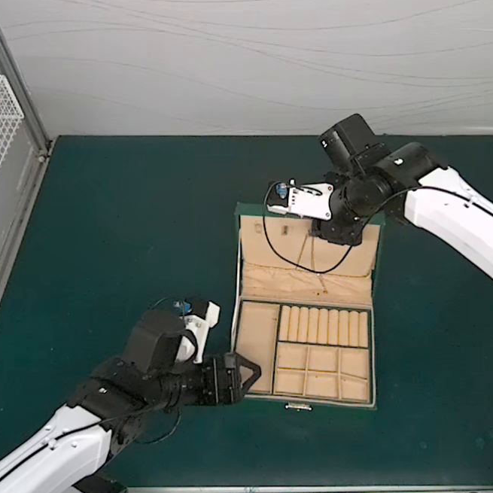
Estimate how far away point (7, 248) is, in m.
1.111
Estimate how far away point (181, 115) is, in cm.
121.7
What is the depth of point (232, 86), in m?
1.157
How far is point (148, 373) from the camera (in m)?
0.653
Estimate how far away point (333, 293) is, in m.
0.924
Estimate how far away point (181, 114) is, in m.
1.207
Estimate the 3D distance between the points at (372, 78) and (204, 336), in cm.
68.0
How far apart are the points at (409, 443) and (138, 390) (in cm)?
42.7
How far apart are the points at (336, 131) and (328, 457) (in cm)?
47.9
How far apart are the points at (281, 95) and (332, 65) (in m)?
0.130
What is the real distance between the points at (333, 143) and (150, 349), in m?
0.337
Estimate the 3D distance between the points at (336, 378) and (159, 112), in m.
0.681
